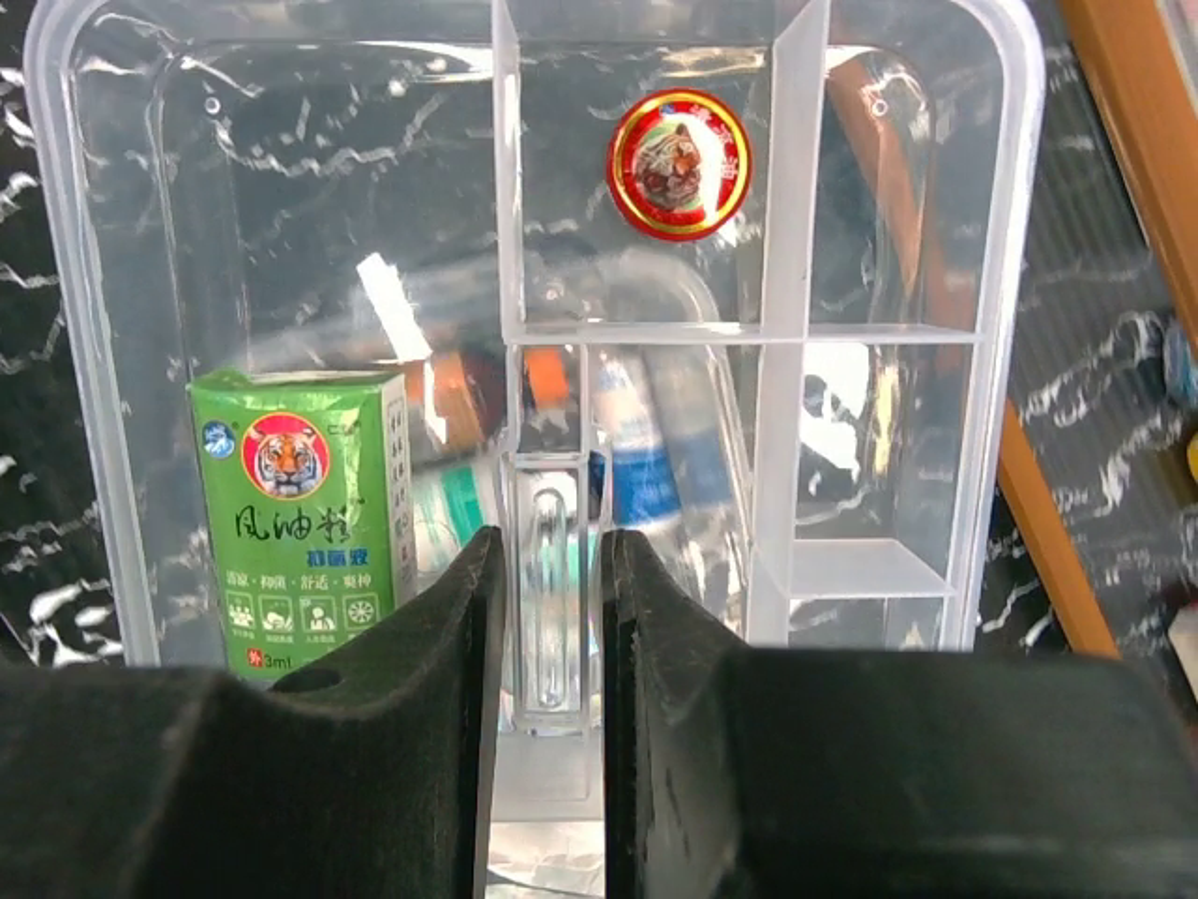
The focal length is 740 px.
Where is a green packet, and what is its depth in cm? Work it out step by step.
Position in the image: (306, 472)
Endpoints: (210, 530), (409, 503)
Apparent size = √((409 - 210)² + (530 - 503)²) = 201 px
Physical size ≈ 3.4 cm
Depth = focal length × physical size / apparent size = 740 × 3.4 / 201 = 12.5 cm
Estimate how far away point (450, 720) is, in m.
0.082
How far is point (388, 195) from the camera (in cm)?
32.8
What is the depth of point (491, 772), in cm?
11.9
